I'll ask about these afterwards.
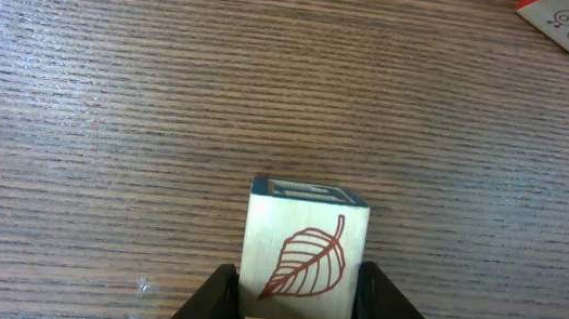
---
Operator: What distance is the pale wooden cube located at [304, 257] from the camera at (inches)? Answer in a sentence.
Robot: The camera is 3.4 inches from the pale wooden cube located at [304, 257].
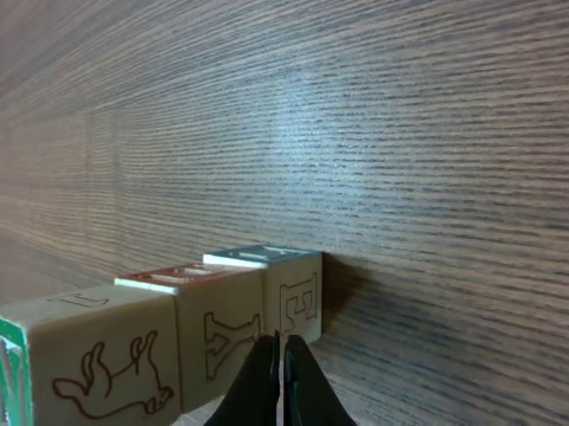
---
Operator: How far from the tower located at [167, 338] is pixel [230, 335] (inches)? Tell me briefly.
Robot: Just about 0.8 inches.
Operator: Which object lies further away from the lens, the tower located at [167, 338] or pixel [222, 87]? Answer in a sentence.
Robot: My answer is pixel [222, 87].
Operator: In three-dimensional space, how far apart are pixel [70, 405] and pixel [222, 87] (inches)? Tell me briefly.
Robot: Roughly 5.4 inches in a straight line.
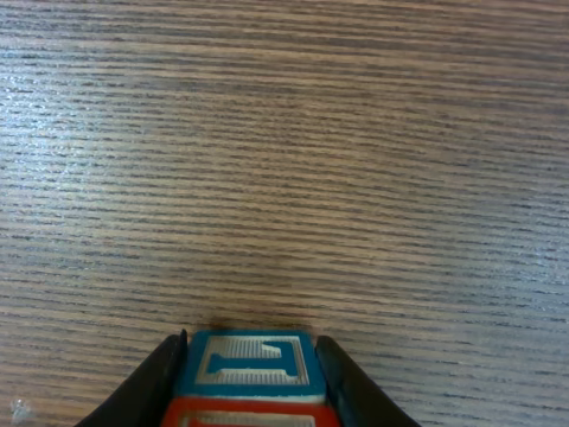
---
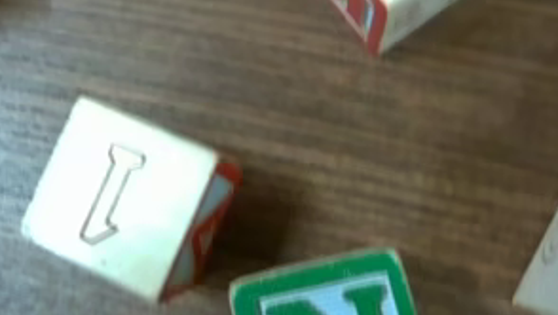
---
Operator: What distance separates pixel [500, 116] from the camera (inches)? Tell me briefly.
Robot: About 5.6 inches.
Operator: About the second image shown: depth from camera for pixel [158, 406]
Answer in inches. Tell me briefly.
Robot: Roughly 3.2 inches from the viewpoint.
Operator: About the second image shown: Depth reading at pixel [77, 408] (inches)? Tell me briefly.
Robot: 2.7 inches from the camera.
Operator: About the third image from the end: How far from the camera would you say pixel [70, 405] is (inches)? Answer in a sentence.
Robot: That's 2.6 inches.
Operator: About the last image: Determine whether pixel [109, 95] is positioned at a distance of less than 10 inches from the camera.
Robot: yes
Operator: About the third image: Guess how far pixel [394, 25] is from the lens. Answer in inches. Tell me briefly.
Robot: About 3.9 inches.
